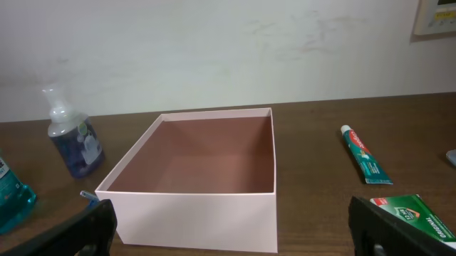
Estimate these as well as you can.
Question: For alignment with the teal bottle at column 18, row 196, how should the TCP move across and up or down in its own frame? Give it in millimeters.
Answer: Left by 321 millimeters, down by 172 millimeters

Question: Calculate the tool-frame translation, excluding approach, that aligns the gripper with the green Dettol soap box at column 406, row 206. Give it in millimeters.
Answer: Right by 200 millimeters, down by 115 millimeters

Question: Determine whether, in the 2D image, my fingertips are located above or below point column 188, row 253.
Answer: Above

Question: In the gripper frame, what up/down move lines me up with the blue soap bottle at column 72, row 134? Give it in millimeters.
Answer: Down by 108 millimeters

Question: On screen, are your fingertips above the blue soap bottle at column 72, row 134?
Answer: No

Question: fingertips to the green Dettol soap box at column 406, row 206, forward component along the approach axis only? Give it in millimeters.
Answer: 125 millimeters

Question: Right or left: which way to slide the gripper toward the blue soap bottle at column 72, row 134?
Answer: Left

